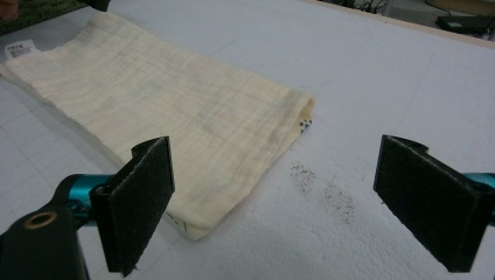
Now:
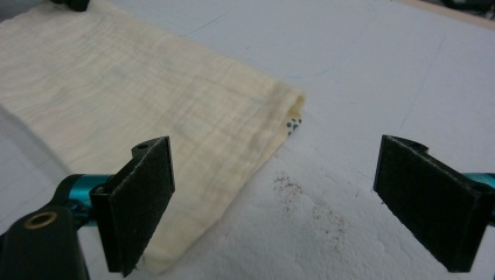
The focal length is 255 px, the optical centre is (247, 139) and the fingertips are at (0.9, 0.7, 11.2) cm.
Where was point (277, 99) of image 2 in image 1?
[292, 102]
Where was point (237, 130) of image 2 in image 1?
[258, 128]
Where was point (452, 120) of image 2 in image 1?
[445, 121]
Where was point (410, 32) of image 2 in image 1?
[404, 48]
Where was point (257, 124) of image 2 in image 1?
[275, 122]
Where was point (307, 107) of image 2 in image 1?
[316, 111]
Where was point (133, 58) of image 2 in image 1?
[166, 73]
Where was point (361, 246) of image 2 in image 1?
[368, 219]
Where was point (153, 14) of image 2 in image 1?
[180, 37]
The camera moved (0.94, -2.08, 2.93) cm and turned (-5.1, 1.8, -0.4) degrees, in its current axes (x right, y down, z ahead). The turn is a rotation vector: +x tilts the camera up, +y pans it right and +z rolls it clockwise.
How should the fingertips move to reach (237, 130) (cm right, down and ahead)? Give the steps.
Match in image 1: (258, 128)
Lens distortion: small
Without the rotation = (258, 128) rotated by (5.1, -1.8, 0.4) degrees = (250, 105)
Disparity in y = 105 - 130 = -25 px
Pixels from centre = 105 - 139 = -34 px
Depth = (focal length × move down - pixels from centre × move ahead) / disparity = (255 × (-2.08) - (-34) × 2.93) / (-25) = (-530.4 - (-99.62)) / (-25) = -430.78 / (-25) = 17.2 cm
Right of the camera = (x - centre x) × depth / focal length = (237 - 247) × 17.2 / 255 = -0.7 cm
Down from the camera = (y - centre y) × depth / focal length = (130 - 139) × 17.2 / 255 = -0.6 cm
Offset = (right, down, depth) - fingertips = (-0.7, -0.6, 17.2) - (0.9, 0.7, 11.2) = (-1.6, -1.3, 6.0) cm
Between the fingers? no
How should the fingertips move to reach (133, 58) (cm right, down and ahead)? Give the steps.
Match in image 1: (166, 73)
Lens distortion: small
Without the rotation = (166, 73) rotated by (5.1, -1.8, 0.4) degrees = (155, 47)
Disparity in x = 155 - 133 = 22 px
Pixels from centre = 155 - 247 = -92 px
Depth = (focal length × move right - pixels from centre × move ahead) / disparity = (255 × 0.94 - (-92) × 2.93) / 22 = (239.7 - (-269.56)) / 22 = 509.26 / 22 = 23.1 cm
Right of the camera = (x - centre x) × depth / focal length = (133 - 247) × 23.1 / 255 = -10.3 cm
Down from the camera = (y - centre y) × depth / focal length = (58 - 139) × 23.1 / 255 = -7.3 cm
Offset = (right, down, depth) - fingertips = (-10.3, -7.3, 23.1) - (0.9, 0.7, 11.2) = (-11.2, -8.0, 11.9) cm
Between the fingers? no
